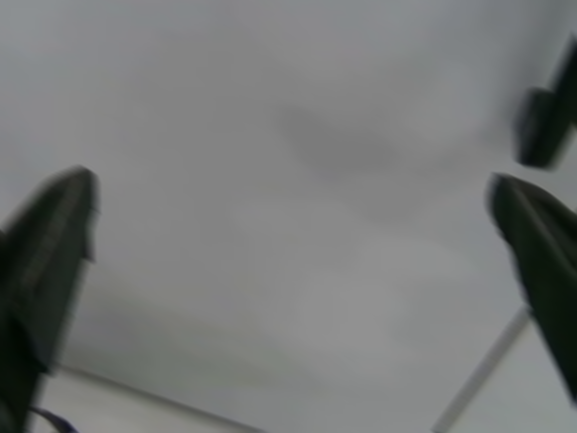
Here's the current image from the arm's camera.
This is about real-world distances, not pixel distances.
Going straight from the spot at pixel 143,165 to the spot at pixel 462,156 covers 0.175 m.
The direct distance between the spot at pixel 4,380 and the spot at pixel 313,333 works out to 0.314 m.
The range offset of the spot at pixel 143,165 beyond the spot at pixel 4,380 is 0.222 m.
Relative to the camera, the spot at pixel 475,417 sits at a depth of 0.398 m.
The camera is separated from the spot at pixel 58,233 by 0.101 m.
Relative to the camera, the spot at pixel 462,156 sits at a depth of 0.227 m.
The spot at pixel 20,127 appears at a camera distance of 0.307 m.
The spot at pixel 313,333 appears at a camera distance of 0.381 m.
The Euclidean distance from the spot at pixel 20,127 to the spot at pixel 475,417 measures 0.372 m.
